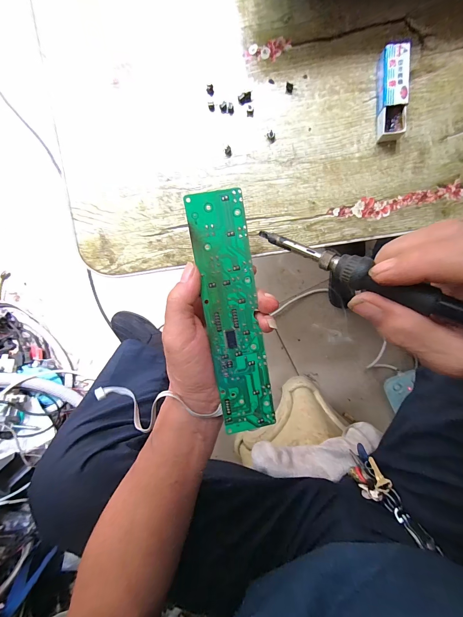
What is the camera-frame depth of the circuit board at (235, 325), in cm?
23.9
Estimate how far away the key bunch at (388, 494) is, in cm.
40.0
